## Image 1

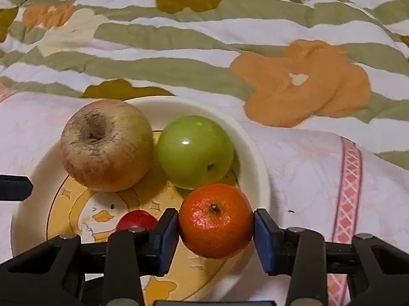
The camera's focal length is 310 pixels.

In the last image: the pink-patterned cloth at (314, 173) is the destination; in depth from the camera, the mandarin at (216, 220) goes farther
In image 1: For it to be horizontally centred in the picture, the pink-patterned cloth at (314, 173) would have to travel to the left.
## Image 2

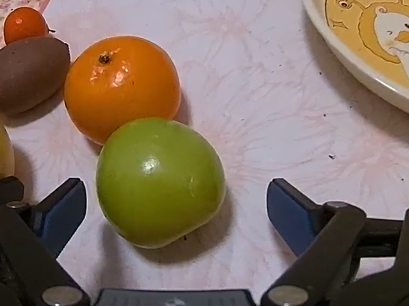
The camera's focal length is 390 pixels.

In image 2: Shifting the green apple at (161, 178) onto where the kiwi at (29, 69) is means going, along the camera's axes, 8.3 cm to the left, 4.7 cm up and 8.2 cm forward.
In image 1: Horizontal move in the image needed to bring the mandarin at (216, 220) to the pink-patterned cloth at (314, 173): right.
